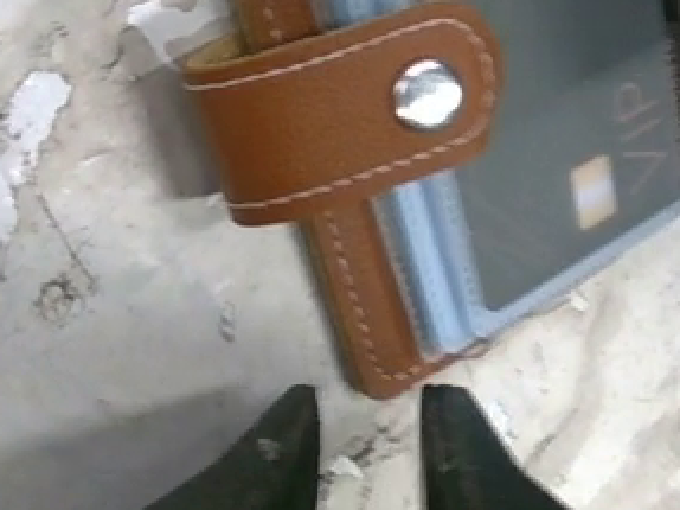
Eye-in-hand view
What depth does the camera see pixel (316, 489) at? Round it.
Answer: 16 cm
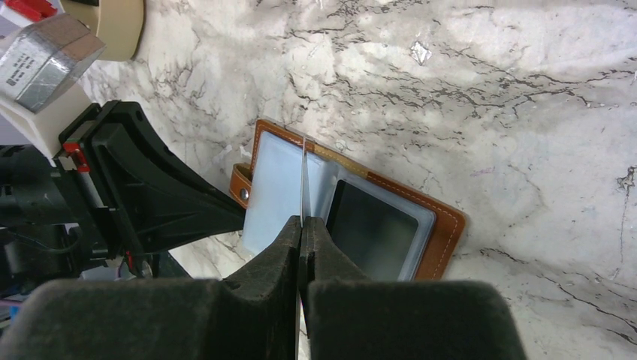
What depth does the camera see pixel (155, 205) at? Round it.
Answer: 23 cm
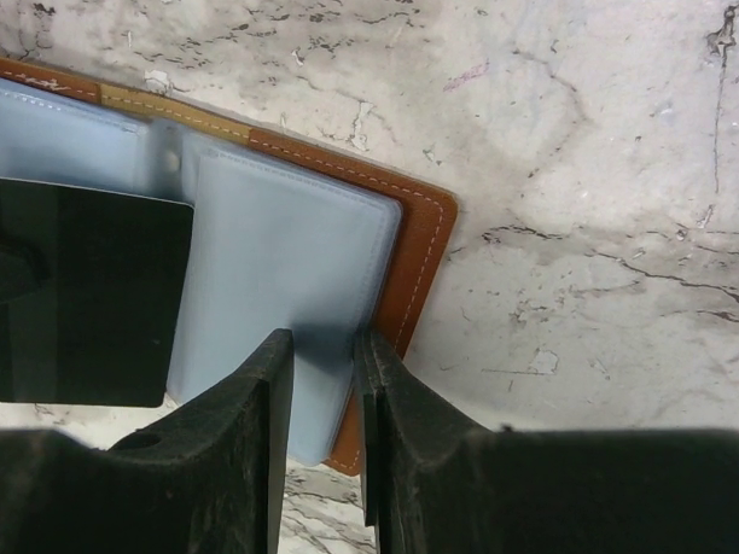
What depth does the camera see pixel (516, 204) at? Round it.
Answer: 13 cm
